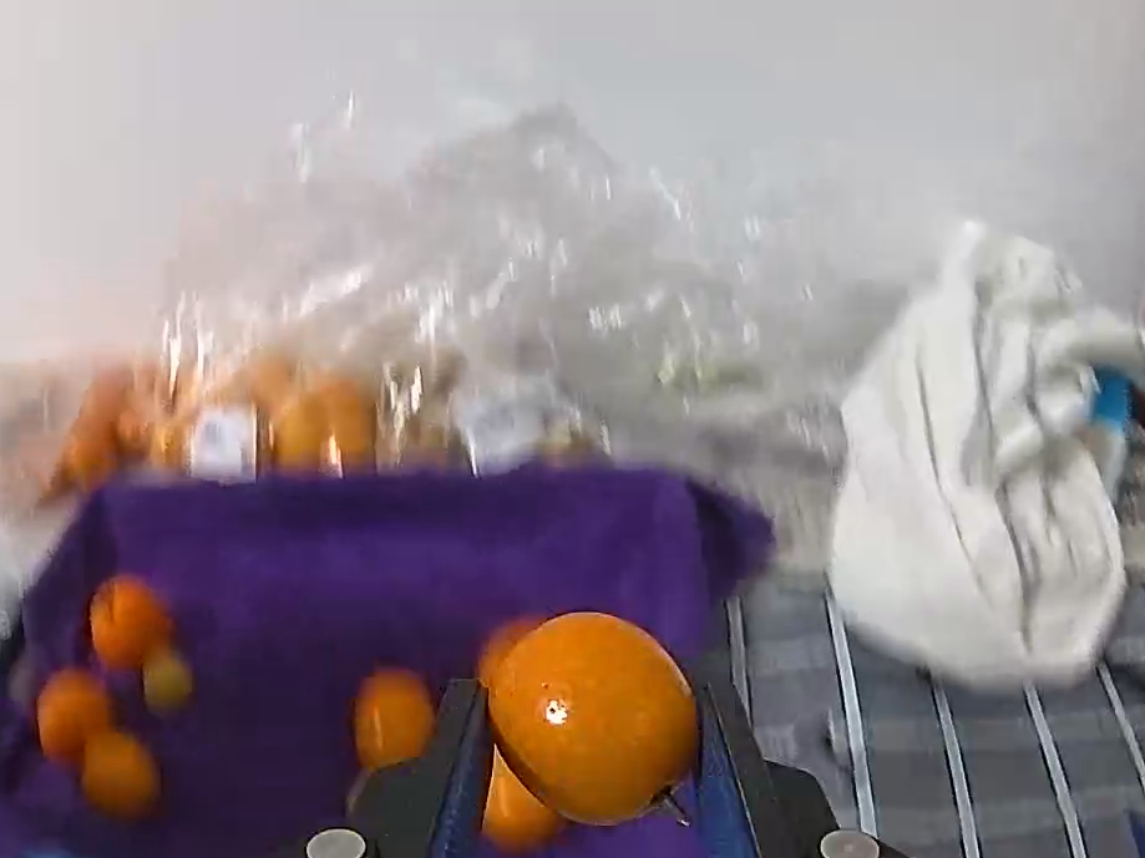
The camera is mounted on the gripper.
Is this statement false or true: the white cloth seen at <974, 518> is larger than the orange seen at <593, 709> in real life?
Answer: True
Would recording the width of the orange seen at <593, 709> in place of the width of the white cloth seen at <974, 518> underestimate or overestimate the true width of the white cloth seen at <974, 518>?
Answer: Underestimate
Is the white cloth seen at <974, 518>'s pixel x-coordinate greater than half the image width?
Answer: Yes
